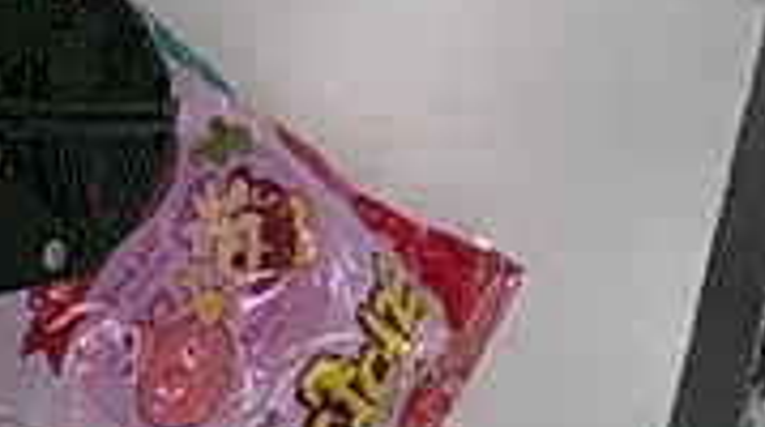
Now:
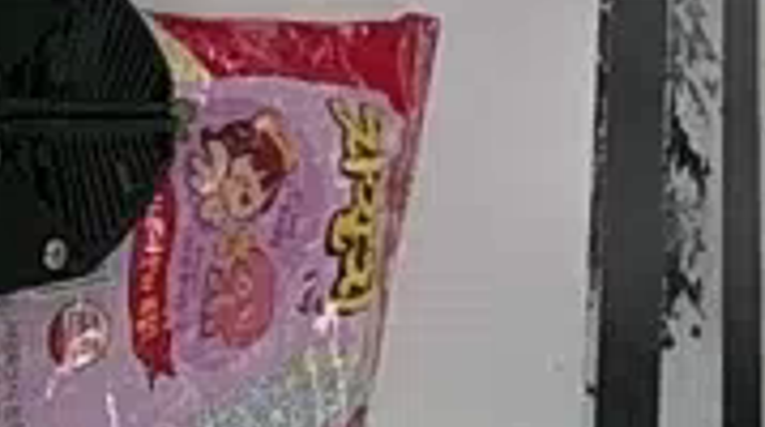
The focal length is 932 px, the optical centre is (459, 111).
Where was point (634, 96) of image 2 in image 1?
[730, 318]
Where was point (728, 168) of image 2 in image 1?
out of view
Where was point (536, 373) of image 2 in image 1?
out of view
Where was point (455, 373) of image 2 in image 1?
out of view
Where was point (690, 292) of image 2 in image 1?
out of view
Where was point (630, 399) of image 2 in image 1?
out of view
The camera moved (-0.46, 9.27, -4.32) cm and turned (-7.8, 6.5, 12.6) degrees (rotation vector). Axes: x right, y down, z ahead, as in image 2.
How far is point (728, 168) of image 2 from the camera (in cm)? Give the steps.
In image 1: out of view, so can't triangulate
Depth ≈ 281.4 cm
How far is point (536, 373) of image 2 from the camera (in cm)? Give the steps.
In image 1: out of view, so can't triangulate
Depth ≈ 47.1 cm
